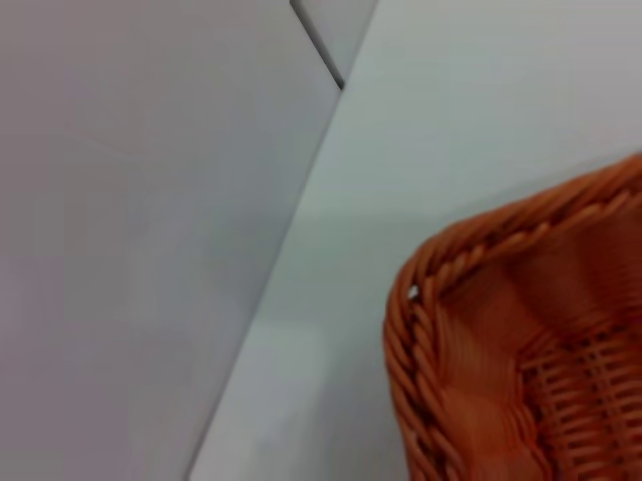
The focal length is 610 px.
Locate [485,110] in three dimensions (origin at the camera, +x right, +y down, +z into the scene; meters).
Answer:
(0.084, -0.066, 0.303)

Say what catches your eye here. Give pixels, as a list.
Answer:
- orange basket (502,331)

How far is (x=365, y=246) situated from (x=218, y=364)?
9.8cm

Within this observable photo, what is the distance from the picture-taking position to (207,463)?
31.4cm

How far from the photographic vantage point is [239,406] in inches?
12.31

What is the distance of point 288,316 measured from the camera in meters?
0.314

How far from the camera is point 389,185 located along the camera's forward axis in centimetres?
31.0

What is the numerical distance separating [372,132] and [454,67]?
53 mm

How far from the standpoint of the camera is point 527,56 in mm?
303

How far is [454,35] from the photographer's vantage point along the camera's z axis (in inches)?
12.55

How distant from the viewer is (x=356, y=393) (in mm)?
290

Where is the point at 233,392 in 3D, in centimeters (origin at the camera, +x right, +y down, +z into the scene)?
(-4.2, 7.7, 31.6)

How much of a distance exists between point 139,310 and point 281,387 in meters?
0.088

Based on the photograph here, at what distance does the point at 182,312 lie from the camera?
280mm

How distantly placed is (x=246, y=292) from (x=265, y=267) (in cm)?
1.8
